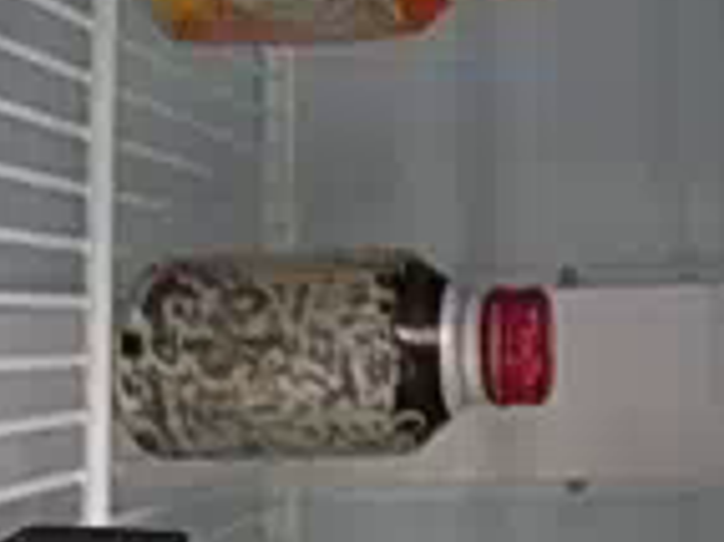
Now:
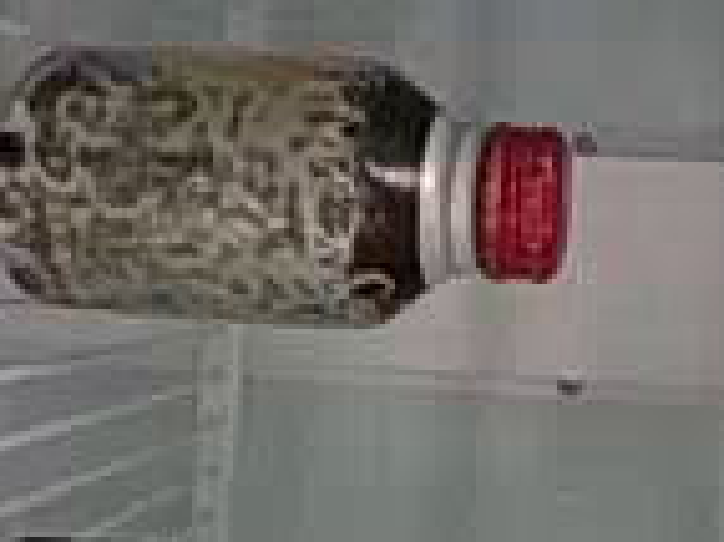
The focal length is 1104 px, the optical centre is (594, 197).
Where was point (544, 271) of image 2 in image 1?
[538, 396]
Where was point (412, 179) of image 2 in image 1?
[433, 337]
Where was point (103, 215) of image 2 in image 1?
[205, 387]
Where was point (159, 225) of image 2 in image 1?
[248, 391]
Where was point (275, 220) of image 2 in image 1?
[334, 379]
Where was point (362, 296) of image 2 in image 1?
[403, 430]
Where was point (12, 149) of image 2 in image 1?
[133, 344]
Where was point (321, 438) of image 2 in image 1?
out of view
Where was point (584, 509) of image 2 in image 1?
out of view
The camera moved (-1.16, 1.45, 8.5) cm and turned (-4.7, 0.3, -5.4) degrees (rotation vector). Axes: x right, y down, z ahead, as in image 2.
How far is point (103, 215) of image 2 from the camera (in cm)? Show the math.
Same point in image 1: (205, 387)
Lens distortion: small
Without the rotation = (205, 387) rotated by (4.7, -0.3, 5.4) degrees = (190, 258)
Disparity in x = 190 - 103 = 87 px
Pixels from centre = 190 - 594 = -404 px
Depth = (focal length * move right - pixels from centre * move ahead) / disparity = (1104 * (-1.16) - (-404) * 8.5) / 87 = (-1280.64 - (-3434)) / 87 = 2153.36 / 87 = 24.8 cm
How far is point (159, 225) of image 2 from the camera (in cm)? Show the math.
Same point in image 1: (248, 391)
Lens distortion: small
Without the rotation = (248, 391) rotated by (4.7, -0.3, 5.4) degrees = (233, 266)
Disparity in x = 233 - 159 = 74 px
Pixels from centre = 233 - 594 = -361 px
Depth = (focal length * move right - pixels from centre * move ahead) / disparity = (1104 * (-1.16) - (-361) * 8.5) / 74 = (-1280.64 - (-3068.5)) / 74 = 1787.86 / 74 = 24.2 cm
